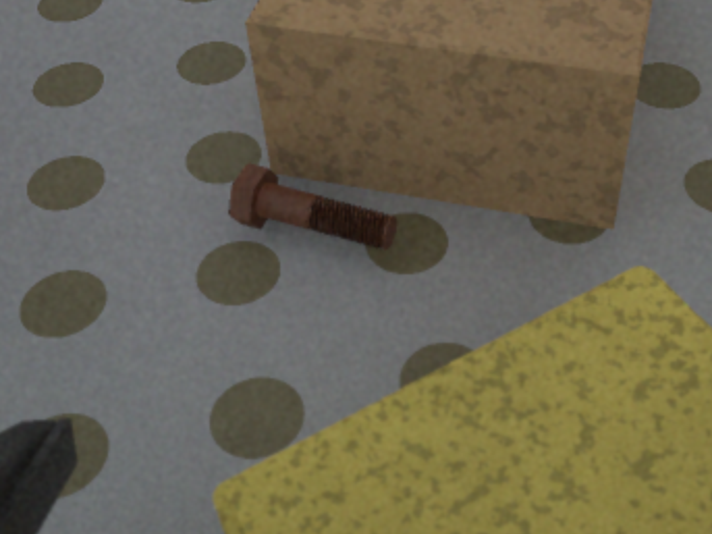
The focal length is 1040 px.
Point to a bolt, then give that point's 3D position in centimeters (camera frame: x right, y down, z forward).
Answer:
(306,210), at (-1.0, -1.2, 22.1)

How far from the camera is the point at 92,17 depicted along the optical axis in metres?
0.29

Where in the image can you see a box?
(468, 13)

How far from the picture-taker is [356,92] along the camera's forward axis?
0.21 metres

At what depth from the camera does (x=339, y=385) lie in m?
0.20

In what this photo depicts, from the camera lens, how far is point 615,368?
170 mm

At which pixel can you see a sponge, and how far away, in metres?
(534, 522), 0.154 metres

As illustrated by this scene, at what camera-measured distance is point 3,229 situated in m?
0.24

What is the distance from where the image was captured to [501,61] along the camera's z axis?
19.8 centimetres

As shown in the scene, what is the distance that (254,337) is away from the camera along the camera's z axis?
212mm

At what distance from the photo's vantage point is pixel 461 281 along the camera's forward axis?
21.8 cm
